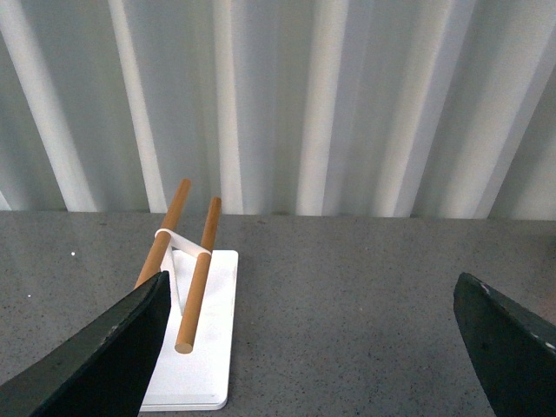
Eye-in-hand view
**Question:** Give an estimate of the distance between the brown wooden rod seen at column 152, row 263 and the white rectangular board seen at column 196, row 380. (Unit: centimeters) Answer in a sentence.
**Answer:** I get 14.5 centimeters.

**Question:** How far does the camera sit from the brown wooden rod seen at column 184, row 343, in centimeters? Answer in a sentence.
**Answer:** It's about 27.7 centimeters away.

